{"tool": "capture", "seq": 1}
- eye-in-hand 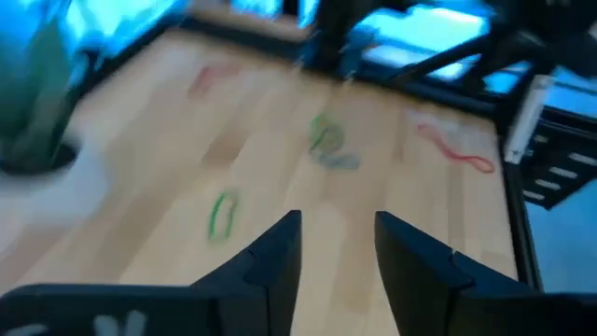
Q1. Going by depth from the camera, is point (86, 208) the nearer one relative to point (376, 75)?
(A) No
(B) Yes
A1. B

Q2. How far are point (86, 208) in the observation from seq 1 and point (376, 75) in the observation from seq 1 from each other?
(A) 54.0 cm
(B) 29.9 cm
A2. A

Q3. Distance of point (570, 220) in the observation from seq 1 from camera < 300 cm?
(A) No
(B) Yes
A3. B

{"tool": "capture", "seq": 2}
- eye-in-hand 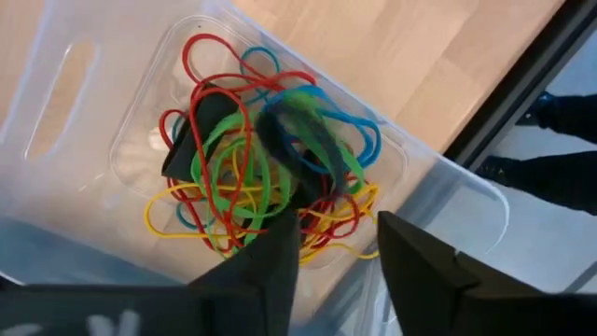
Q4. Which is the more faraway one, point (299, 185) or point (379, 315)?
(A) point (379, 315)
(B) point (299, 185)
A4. A

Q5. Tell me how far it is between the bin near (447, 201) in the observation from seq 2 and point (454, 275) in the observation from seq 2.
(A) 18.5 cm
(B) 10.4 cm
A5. A

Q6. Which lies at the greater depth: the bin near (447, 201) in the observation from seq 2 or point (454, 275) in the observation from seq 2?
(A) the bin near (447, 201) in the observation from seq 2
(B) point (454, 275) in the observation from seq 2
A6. A

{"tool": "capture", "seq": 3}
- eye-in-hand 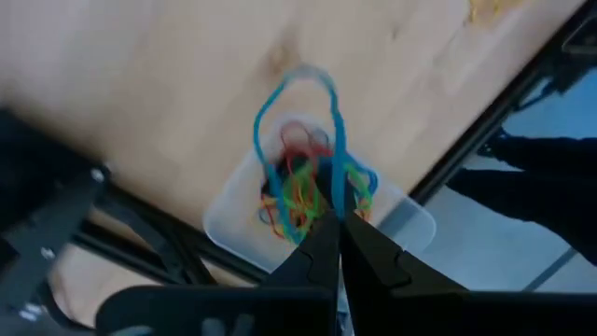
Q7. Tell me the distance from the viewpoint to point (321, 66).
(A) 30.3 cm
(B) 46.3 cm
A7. A

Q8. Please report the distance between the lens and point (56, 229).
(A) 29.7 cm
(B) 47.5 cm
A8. A

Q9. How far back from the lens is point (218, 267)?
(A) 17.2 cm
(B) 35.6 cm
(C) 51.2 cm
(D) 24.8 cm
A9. B

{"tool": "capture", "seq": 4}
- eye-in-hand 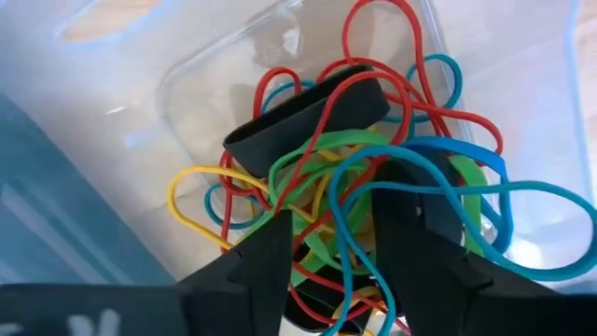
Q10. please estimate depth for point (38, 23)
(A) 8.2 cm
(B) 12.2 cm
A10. B

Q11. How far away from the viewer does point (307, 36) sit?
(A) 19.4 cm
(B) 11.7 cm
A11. B

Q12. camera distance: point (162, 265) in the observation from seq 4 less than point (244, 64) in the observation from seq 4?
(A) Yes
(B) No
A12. B

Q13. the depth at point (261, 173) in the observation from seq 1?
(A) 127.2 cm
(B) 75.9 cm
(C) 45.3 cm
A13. C

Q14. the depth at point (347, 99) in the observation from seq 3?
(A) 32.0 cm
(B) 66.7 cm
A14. A

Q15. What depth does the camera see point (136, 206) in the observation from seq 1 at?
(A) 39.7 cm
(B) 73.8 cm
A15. A

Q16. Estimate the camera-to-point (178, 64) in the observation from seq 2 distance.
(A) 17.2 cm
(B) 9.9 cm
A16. A

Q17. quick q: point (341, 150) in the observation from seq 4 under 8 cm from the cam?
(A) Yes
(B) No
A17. B

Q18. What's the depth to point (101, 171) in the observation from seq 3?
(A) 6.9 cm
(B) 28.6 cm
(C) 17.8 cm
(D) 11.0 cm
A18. B

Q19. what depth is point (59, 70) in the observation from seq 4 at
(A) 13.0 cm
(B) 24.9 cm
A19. A

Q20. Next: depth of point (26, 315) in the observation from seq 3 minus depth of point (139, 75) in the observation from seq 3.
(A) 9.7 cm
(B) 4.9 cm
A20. B

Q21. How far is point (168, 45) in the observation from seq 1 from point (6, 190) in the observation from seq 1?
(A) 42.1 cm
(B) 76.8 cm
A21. A

